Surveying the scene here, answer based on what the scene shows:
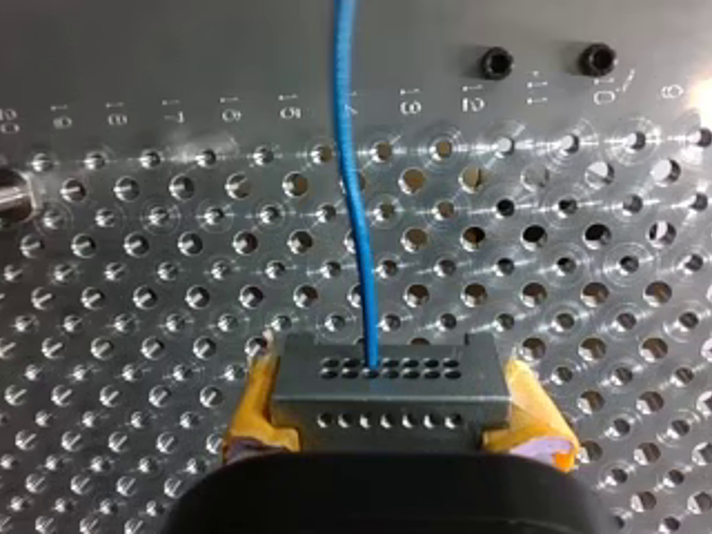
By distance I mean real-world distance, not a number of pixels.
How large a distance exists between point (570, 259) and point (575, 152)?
3.6 cm

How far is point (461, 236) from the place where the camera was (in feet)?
0.742

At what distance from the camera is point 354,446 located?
12.6 centimetres

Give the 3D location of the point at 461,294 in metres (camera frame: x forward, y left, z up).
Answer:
(0.231, -0.037, -0.010)

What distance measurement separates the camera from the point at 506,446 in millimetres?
120

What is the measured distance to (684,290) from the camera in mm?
219

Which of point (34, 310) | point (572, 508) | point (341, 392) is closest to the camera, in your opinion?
point (572, 508)

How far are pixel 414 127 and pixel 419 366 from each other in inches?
4.31

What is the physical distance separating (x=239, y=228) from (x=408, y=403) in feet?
0.432

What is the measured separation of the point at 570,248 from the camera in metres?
0.221

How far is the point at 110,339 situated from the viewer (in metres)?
0.257

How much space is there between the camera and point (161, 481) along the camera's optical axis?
27.1 cm

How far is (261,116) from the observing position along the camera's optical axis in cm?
22.5

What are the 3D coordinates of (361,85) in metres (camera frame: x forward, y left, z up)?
(0.218, -0.002, 0.058)

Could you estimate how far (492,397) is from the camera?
12.1 cm

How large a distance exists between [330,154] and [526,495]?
0.160 m

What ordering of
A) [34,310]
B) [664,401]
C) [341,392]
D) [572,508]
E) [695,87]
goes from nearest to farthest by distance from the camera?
[572,508] → [341,392] → [695,87] → [664,401] → [34,310]

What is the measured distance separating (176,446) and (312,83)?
149mm

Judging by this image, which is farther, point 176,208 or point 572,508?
point 176,208

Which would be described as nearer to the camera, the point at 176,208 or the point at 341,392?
the point at 341,392

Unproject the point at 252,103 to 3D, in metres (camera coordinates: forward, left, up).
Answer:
(0.225, 0.034, 0.054)

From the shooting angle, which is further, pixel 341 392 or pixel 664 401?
pixel 664 401

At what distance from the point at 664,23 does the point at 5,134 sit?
0.719 feet
